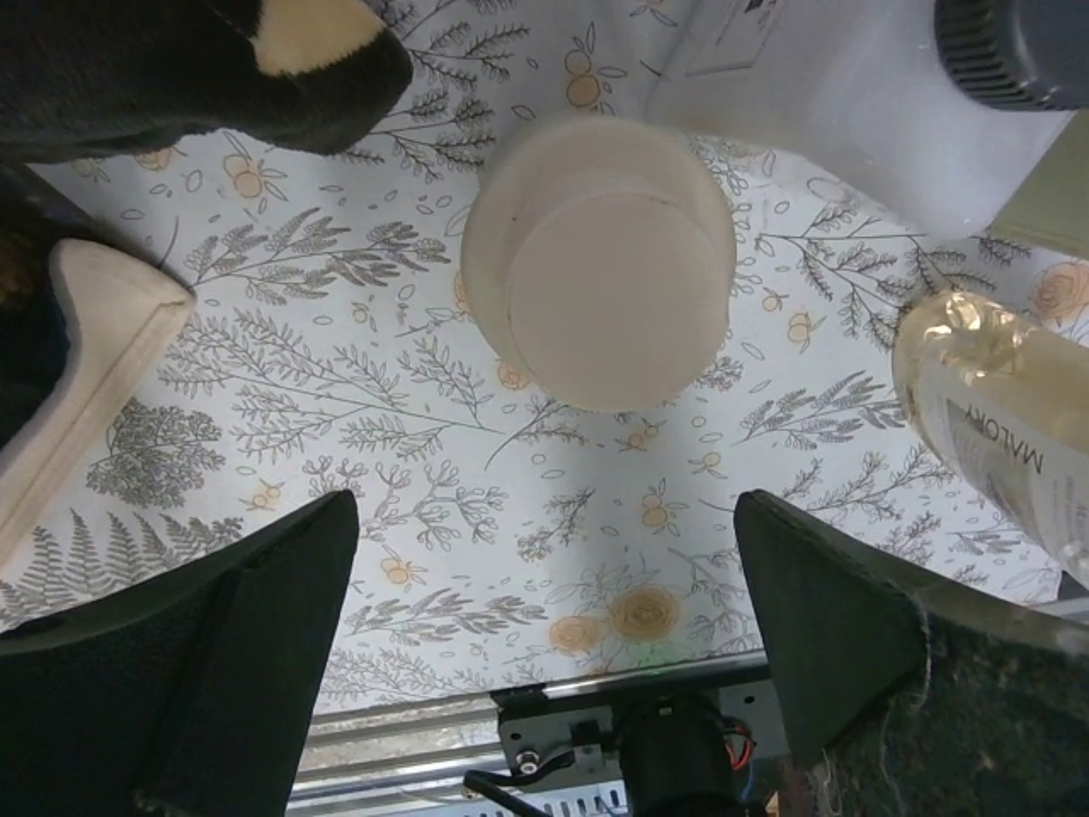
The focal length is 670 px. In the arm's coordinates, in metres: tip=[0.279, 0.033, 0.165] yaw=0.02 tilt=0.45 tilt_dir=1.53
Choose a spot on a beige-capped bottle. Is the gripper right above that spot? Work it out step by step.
Beige-capped bottle: pixel (599, 256)
Where the gripper would land: (539, 309)
Offset right in the picture: about 0.011 m
Offset up in the picture: about 0.053 m
Picture right, in the arm's axes = (cos(yaw), sin(yaw)) = (cos(0.02), sin(0.02)) = (1.000, 0.020)
Picture up, in the arm's axes = (-sin(yaw), cos(yaw)) = (-0.020, 1.000)
Move = offset right * picture right + offset up * picture up = 0.011 * (1.000, 0.020) + 0.053 * (-0.020, 1.000) = (0.010, 0.053) m
New position = tip + move = (0.279, 0.033) + (0.010, 0.053) = (0.289, 0.086) m
Distance to move = sqrt(0.010^2 + 0.053^2) = 0.054 m
Lined up (within 0.02 m)? 0.054 >= 0.02, so no
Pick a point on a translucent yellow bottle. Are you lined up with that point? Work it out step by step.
Translucent yellow bottle: pixel (1004, 417)
Where the gripper would land: (539, 309)
Offset right in the picture: about 0.165 m
Offset up in the picture: about -0.019 m
Picture right, in the arm's axes = (cos(yaw), sin(yaw)) = (cos(0.02), sin(0.02)) = (1.000, 0.020)
Picture up, in the arm's axes = (-sin(yaw), cos(yaw)) = (-0.020, 1.000)
Move = offset right * picture right + offset up * picture up = 0.165 * (1.000, 0.020) + (-0.019) * (-0.020, 1.000) = (0.165, -0.016) m
New position = tip + move = (0.279, 0.033) + (0.165, -0.016) = (0.444, 0.017) m
Distance to move = sqrt(0.165^2 + (-0.016)^2) = 0.166 m
Lined up (within 0.02 m)? 0.166 >= 0.02, so no
